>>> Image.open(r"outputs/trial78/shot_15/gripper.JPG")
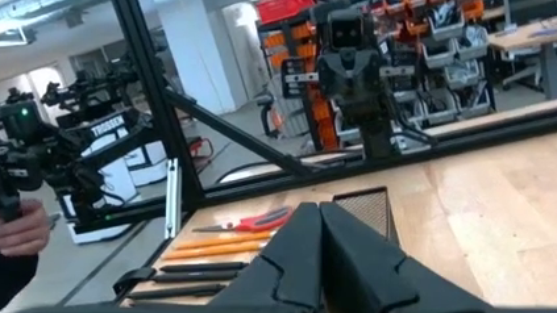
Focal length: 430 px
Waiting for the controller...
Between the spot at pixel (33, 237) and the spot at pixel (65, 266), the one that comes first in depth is the spot at pixel (33, 237).
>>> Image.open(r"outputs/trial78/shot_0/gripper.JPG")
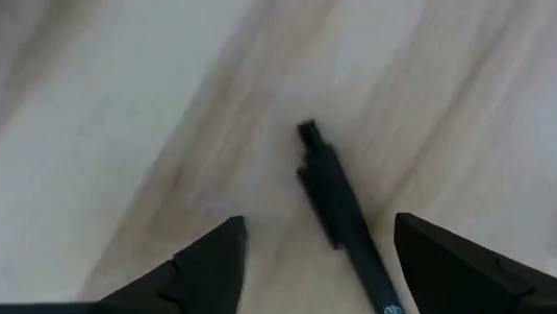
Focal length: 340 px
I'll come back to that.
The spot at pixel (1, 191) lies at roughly 102mm from the camera.
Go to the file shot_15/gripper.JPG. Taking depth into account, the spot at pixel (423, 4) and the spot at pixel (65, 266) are 2750mm apart.
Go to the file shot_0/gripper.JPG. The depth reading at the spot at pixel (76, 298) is 108mm.
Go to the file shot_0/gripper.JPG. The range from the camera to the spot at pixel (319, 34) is 106mm.
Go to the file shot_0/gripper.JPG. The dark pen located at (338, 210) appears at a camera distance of 108mm.
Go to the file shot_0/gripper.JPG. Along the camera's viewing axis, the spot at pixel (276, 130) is 108mm out.
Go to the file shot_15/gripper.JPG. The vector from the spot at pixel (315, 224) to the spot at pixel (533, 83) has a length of 4008mm.
